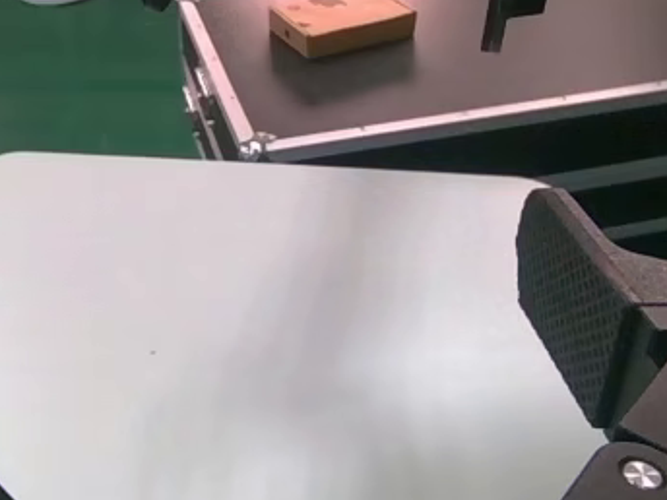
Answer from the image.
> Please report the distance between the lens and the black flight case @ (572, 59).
About 64.3 inches
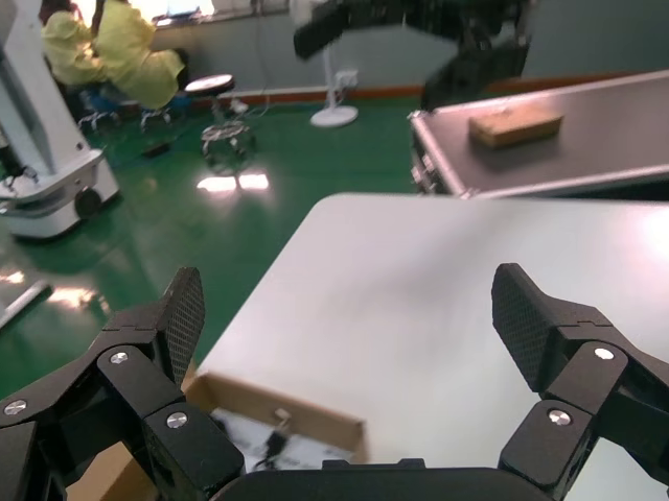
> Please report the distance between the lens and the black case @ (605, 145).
About 54.4 inches
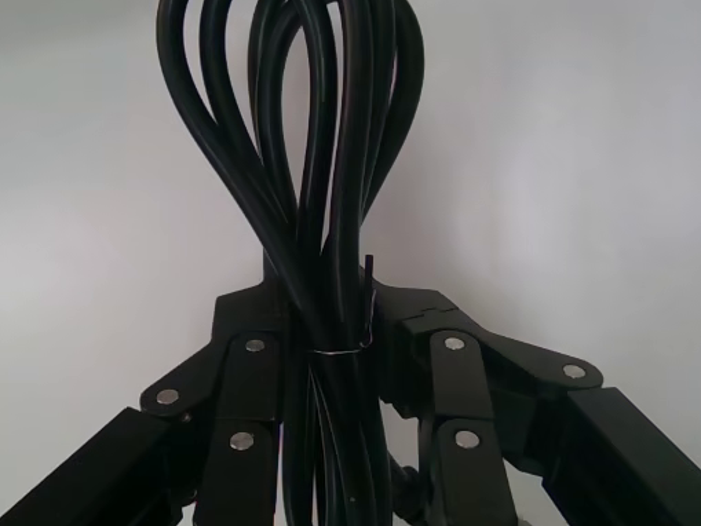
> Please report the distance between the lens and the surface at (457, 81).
About 9.2 inches
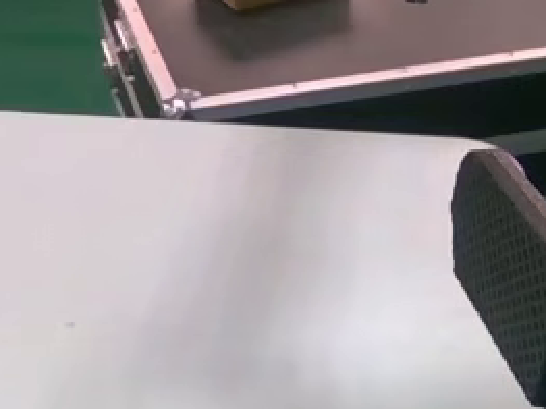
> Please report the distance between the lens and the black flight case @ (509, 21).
About 63.6 inches
